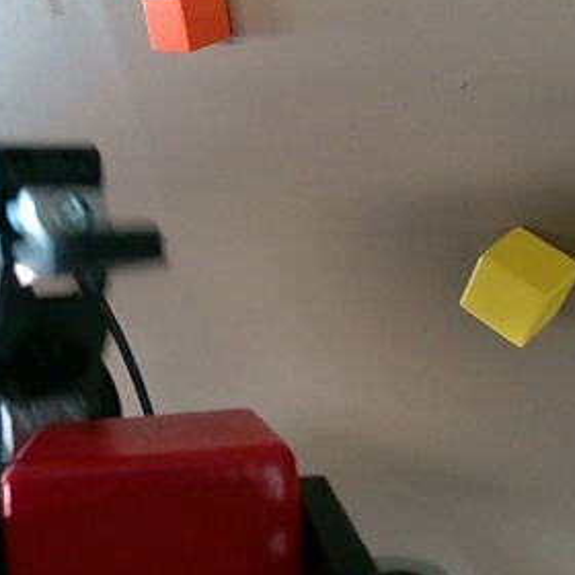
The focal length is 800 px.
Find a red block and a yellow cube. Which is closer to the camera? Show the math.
Red block: at (152, 537), depth ≈ 13.3 cm
Yellow cube: at (524, 284), depth ≈ 50.1 cm
Depths: 13.3 < 50.1
Closer to the camera: red block
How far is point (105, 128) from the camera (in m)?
0.888
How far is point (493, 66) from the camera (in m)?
0.504
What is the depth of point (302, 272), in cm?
73.2
